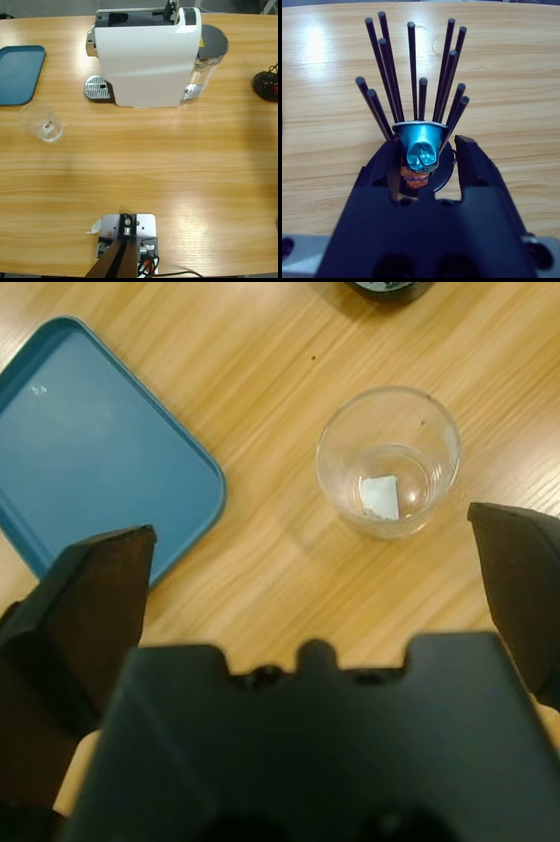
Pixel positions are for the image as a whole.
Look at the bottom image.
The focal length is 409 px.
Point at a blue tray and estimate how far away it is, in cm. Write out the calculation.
Pixel: (86, 460)
Endpoints: (9, 539), (155, 400)
Size in the image = √((155 - 9)² + (539 - 400)²) = 202 px
Physical size ≈ 17.3 cm
Depth = focal length · physical size / size in the image = 409 · 17.3 / 202 = 35.0 cm
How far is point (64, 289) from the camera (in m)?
0.360
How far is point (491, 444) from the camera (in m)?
0.275
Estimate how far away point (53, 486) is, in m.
0.348
